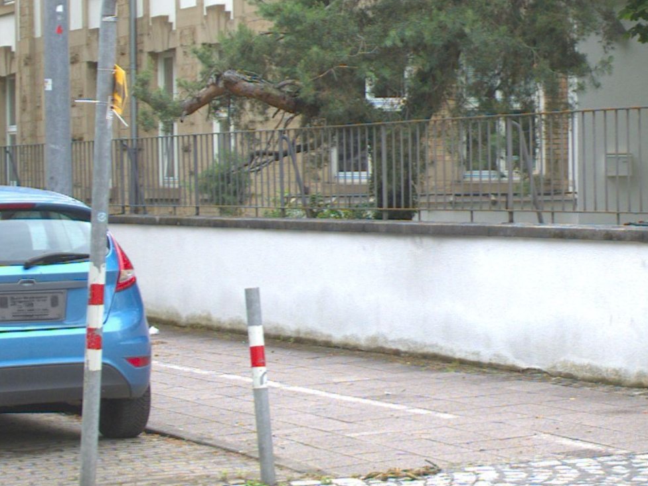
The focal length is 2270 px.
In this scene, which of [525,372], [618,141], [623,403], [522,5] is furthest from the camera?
[618,141]

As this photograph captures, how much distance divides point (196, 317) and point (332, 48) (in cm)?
643

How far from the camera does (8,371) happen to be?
1203cm

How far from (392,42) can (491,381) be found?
498 inches

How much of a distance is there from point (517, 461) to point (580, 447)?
527 millimetres

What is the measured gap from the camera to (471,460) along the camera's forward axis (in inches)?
448

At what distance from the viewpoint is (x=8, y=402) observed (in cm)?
1207

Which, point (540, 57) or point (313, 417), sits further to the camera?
point (540, 57)

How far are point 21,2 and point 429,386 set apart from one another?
107 feet

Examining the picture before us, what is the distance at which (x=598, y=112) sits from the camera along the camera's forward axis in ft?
104

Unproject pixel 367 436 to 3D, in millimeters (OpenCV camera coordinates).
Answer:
(236, 1050, 12423)

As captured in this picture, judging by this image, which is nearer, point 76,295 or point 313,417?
point 76,295

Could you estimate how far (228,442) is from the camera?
12369 mm

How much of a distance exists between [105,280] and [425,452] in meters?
2.02

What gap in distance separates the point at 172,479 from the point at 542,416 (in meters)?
2.72

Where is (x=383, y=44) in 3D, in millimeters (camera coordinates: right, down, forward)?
(707, -2346, 27037)

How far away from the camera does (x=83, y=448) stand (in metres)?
12.6

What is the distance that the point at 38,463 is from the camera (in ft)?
39.2

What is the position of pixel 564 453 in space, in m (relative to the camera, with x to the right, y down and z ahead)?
(1.22, 1.06, 11.56)

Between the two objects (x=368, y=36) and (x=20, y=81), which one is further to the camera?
(x=20, y=81)

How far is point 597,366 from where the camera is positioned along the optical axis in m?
14.4

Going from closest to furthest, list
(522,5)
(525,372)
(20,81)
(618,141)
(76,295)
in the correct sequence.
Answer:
(76,295) → (525,372) → (522,5) → (618,141) → (20,81)

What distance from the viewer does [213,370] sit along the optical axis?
16.6 m
